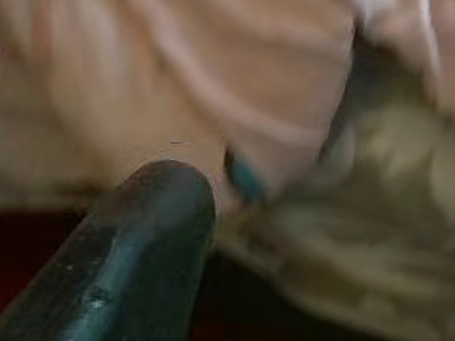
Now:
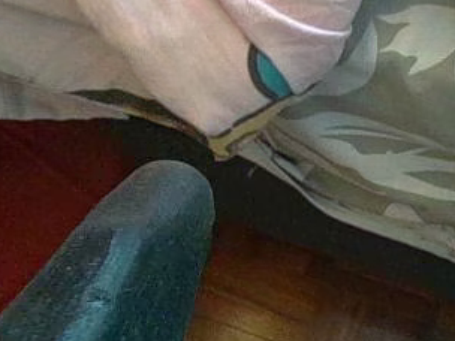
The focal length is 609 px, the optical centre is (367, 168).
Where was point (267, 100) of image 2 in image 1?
[241, 201]
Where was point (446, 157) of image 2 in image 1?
[422, 253]
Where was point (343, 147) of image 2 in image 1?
[319, 241]
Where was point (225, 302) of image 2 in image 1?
out of view
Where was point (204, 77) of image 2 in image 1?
hidden
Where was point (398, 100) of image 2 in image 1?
[374, 198]
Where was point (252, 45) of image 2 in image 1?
[229, 143]
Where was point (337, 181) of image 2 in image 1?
[312, 274]
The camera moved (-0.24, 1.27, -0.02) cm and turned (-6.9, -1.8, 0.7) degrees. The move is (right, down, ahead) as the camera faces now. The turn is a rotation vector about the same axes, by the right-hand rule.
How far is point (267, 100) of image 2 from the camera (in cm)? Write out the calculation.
Same point in image 1: (241, 201)
Lens distortion: small
Without the rotation = (241, 201) rotated by (6.9, 1.8, -0.7) degrees = (261, 129)
Parallax in y = 129 - 100 = 29 px
Pixels from centre = 129 - 168 = -39 px
Depth = (focal length * move down - pixels from centre * move ahead) / parallax = (609 * 1.27 - (-39) * (-0.02)) / 29 = (773.43 - 0.78) / 29 = 772.65 / 29 = 26.6 cm
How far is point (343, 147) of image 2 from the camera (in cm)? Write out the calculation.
Same point in image 1: (319, 241)
Lens distortion: small
Without the rotation = (319, 241) rotated by (6.9, 1.8, -0.7) degrees = (339, 168)
Parallax in y = 168 - 147 = 21 px
Pixels from centre = 168 - 168 = 0 px
Depth = (focal length * move down - pixels from centre * move ahead) / parallax = (609 * 1.27 - 0 * (-0.02)) / 21 = (773.43 - 0) / 21 = 773.43 / 21 = 36.8 cm
